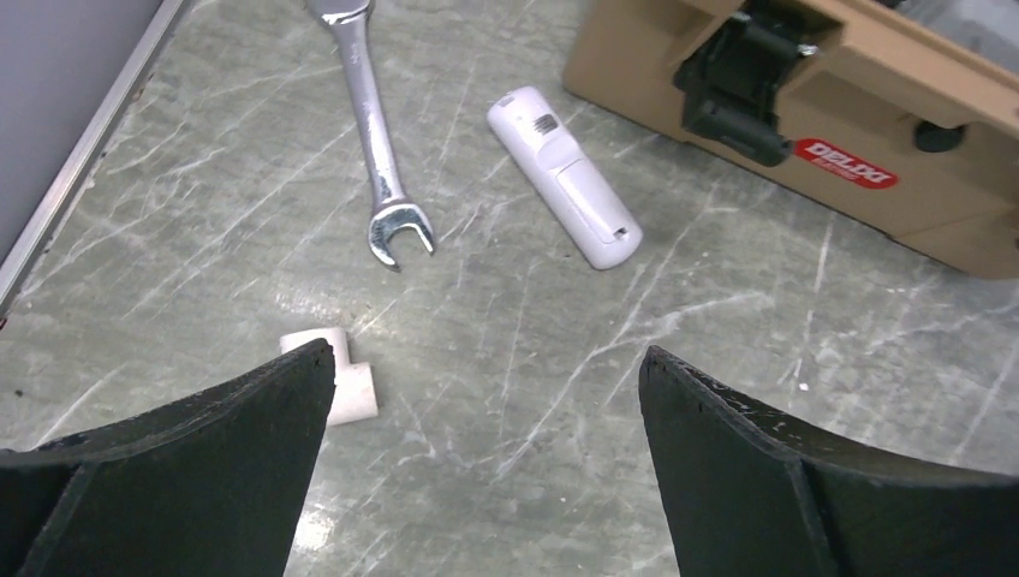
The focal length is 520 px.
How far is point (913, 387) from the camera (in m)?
0.419
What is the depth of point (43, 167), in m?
0.321
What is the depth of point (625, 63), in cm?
33.2
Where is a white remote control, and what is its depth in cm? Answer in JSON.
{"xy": [536, 137], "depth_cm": 36.1}
